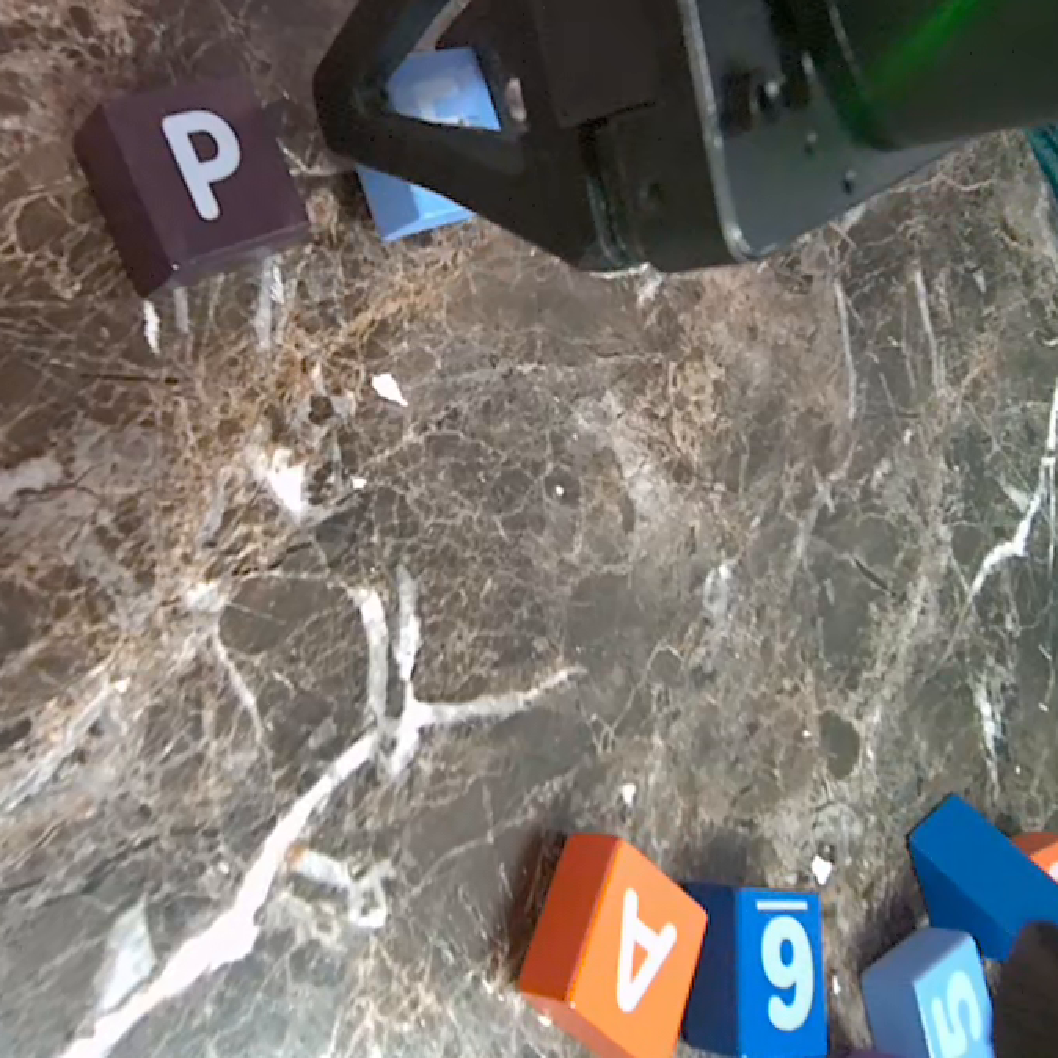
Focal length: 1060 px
1. Which sits closer to the frame's left border: the block at (611, 964) or the blue cube at (988, 892)?
The block
2. A point one quarter of the way from the block at (611, 964) toward the blue cube at (988, 892) lies on which side of the block at (611, 964), right or left?
Right
